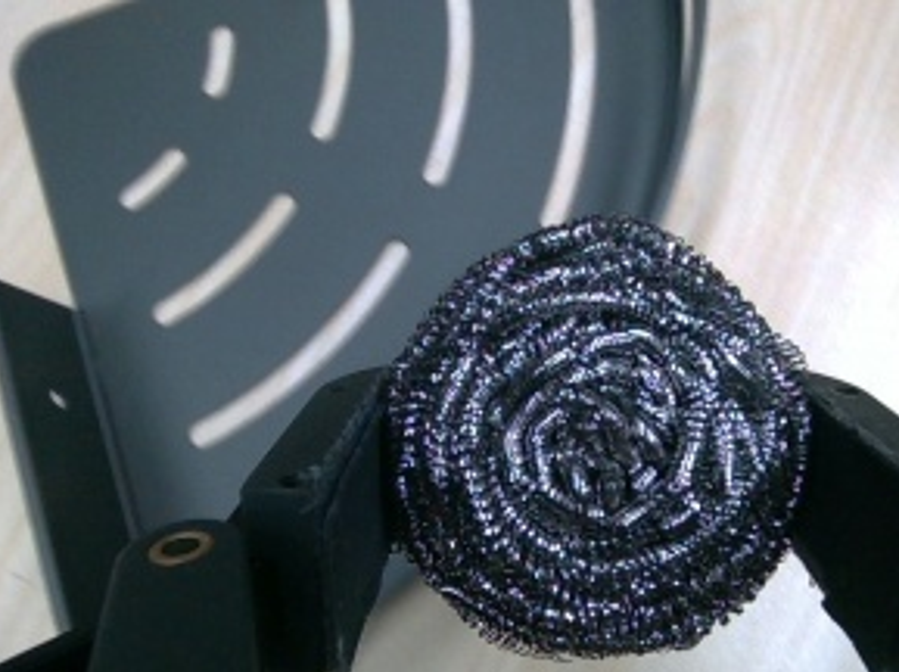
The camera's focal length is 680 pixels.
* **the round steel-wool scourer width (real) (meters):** 0.046
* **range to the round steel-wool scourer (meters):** 0.069
